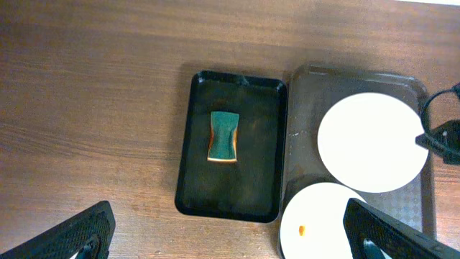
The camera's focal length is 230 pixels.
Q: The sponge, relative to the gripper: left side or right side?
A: left
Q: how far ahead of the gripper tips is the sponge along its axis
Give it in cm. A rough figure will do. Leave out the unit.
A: 34
